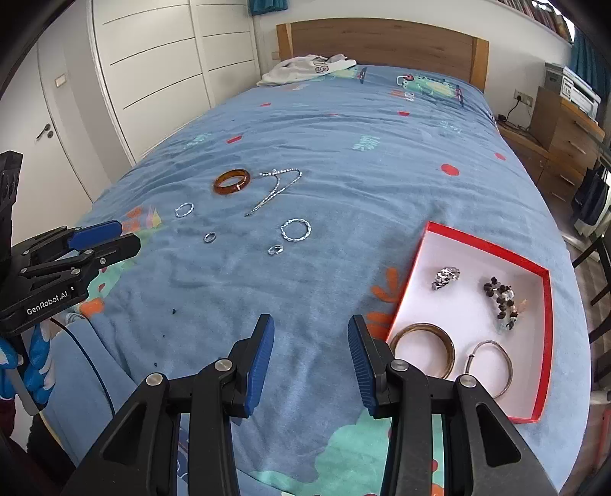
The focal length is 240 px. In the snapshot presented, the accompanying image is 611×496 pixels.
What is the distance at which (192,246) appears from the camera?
342mm

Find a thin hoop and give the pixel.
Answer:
(491, 363)

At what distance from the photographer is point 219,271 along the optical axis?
11.92 inches

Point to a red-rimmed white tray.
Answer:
(545,305)

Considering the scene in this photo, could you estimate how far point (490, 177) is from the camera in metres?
0.401

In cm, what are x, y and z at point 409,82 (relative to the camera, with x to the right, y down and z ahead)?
(53.1, -95.8, 92.0)

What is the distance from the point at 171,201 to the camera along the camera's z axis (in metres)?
0.422

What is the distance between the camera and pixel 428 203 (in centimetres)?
34.8

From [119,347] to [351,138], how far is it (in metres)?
0.623

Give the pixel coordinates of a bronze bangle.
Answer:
(423, 350)

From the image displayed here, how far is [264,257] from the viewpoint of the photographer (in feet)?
1.001

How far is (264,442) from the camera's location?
0.176 m

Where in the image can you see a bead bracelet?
(501, 298)

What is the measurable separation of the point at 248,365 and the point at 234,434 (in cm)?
18.4

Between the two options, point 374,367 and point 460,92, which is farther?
point 460,92

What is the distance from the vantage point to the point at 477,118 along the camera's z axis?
736 mm

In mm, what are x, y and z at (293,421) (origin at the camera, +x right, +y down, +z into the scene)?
(-16, 153, 185)

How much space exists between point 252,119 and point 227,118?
170 millimetres

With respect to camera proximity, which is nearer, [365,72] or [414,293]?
[414,293]

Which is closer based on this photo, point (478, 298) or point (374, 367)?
point (374, 367)

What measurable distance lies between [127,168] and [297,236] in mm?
1289
